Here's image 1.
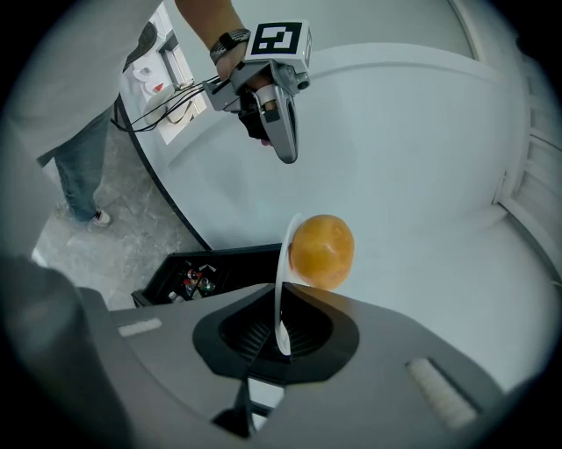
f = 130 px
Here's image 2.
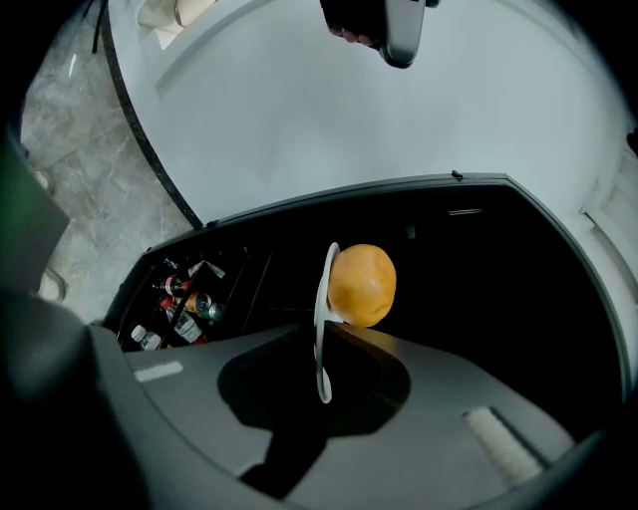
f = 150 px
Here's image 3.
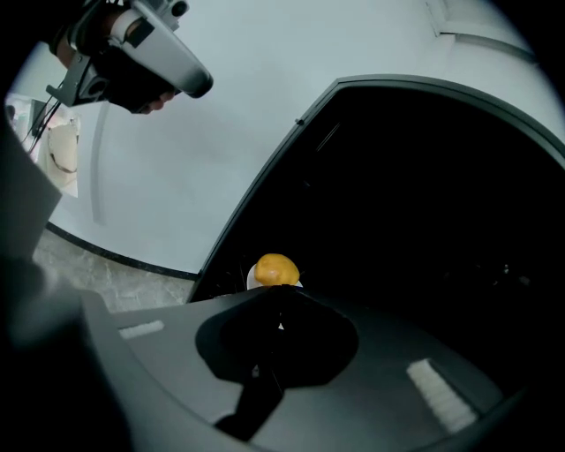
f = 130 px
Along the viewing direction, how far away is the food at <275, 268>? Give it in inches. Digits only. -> 9.2
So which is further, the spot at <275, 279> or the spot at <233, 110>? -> spot at <233, 110>
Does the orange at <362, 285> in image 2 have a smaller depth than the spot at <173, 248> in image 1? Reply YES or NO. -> YES
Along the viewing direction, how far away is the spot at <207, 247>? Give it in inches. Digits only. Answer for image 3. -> 23.3
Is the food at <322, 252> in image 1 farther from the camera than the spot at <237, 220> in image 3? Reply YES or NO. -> NO
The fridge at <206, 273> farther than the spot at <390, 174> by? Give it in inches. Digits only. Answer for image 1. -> 7.8
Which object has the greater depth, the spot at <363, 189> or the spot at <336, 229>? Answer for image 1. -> spot at <363, 189>
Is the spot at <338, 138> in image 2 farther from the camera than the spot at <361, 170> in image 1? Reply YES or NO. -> NO
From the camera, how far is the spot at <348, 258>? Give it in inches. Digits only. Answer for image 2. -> 5.0
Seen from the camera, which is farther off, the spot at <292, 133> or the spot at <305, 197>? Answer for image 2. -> spot at <292, 133>
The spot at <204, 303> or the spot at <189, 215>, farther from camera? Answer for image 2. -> spot at <189, 215>
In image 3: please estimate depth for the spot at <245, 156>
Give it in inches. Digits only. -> 16.0
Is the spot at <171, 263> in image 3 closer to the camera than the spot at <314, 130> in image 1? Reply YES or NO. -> NO
